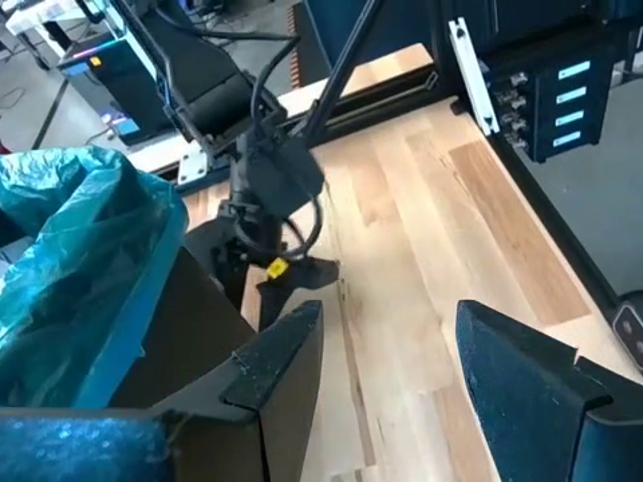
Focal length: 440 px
the spot at (181, 107) camera depth (cm): 39.3
the bag at (64, 268) camera range (cm): 20.1
depth of the spot at (565, 188) (cm): 136.6
estimated depth of the spot at (390, 269) (cm): 48.0
